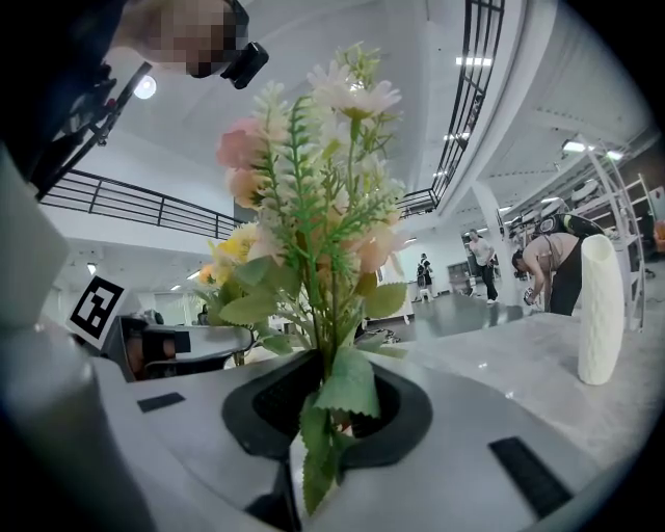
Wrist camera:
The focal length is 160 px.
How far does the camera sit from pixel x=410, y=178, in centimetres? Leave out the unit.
550.8
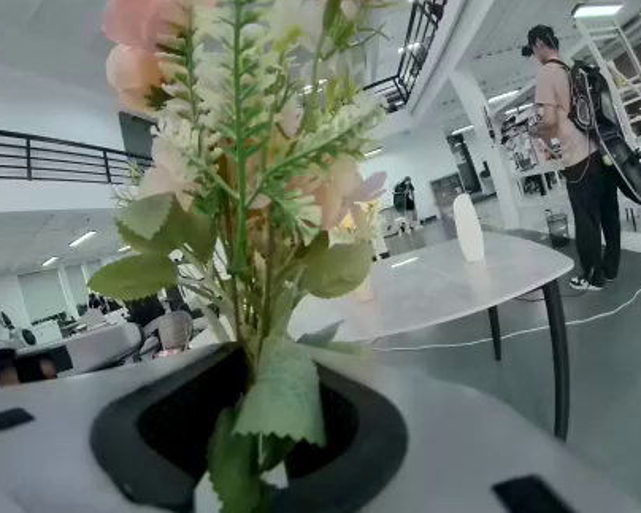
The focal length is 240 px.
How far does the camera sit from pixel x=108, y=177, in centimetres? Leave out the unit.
280.3
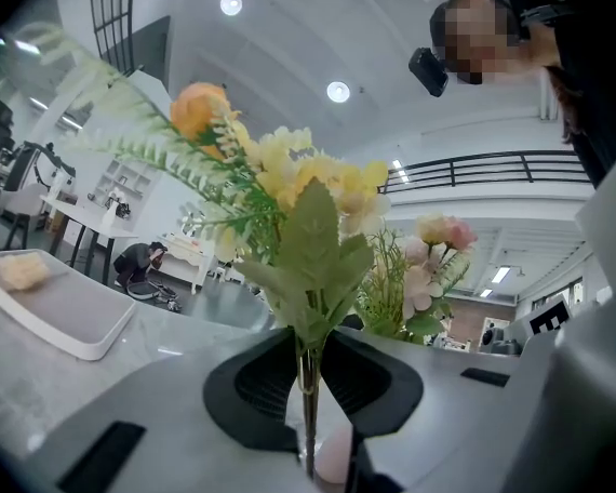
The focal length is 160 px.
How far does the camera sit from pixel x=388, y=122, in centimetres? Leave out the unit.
335.1
